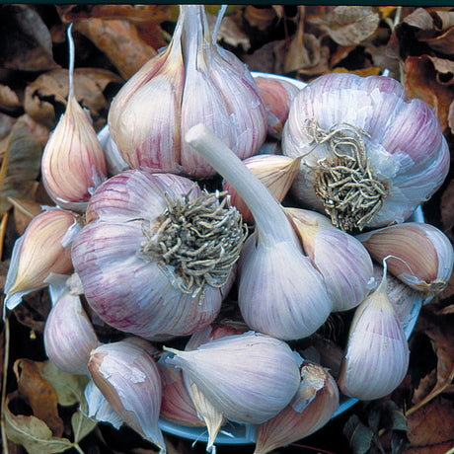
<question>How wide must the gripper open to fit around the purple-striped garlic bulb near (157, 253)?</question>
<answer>approx. 0.05 m</answer>
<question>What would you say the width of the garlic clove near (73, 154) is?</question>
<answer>approx. 0.02 m</answer>
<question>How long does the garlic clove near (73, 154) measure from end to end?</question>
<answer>approx. 0.06 m</answer>
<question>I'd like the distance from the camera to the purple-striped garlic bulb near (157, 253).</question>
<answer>approx. 0.24 m</answer>
